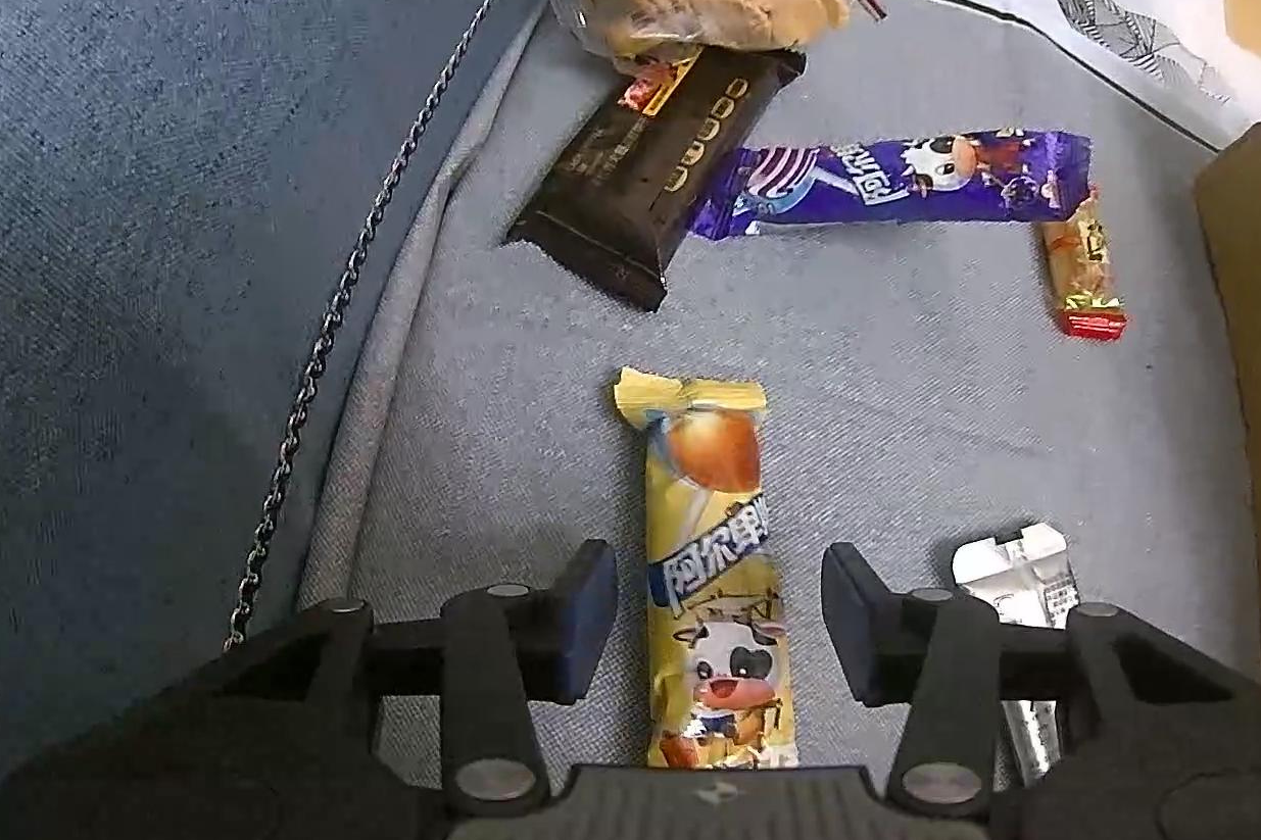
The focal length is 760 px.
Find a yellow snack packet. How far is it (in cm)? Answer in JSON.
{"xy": [719, 645], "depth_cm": 15.7}
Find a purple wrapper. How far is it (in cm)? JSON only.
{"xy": [1008, 175], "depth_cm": 19.4}
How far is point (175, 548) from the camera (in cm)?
10.1
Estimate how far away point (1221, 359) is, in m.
0.265
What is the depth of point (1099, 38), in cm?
34.0
